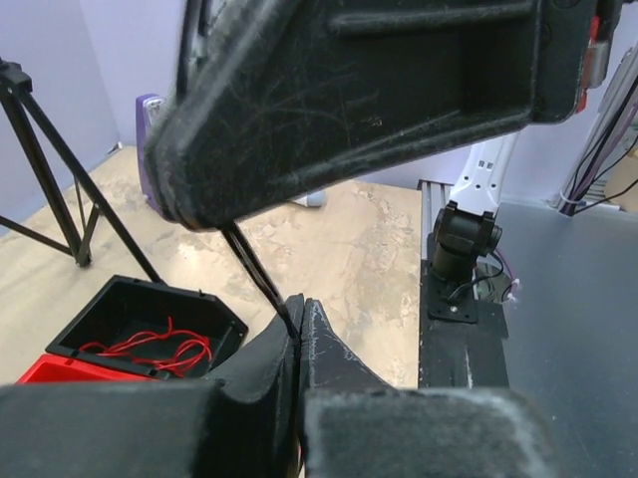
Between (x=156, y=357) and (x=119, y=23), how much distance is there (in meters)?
0.695

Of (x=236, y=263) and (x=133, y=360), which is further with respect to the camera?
(x=236, y=263)

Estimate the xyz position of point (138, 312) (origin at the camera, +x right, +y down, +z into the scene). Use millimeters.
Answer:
(-251, 94, 517)

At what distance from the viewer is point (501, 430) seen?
0.031 metres

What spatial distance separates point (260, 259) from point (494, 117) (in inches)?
22.93

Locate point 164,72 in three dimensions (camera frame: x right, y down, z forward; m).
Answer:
(-0.344, -0.365, 0.826)

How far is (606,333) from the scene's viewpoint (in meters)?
0.553

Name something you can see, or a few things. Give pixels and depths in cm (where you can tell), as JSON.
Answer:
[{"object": "dark cable", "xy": [254, 267]}, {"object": "black bin", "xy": [204, 302], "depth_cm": 47.4}]

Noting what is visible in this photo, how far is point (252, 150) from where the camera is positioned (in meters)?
0.055

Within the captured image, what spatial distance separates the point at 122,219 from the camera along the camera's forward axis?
70.5 centimetres

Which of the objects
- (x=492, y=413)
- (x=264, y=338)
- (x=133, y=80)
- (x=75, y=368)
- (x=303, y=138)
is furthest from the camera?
(x=133, y=80)

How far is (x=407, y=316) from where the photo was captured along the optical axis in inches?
22.43

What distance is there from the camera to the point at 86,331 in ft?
1.464

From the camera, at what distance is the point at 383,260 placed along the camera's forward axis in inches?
26.07

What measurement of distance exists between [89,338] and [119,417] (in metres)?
0.503

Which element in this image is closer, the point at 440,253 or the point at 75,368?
the point at 75,368

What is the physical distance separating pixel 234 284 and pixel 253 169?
1.851ft

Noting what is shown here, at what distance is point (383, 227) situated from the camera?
28.88 inches
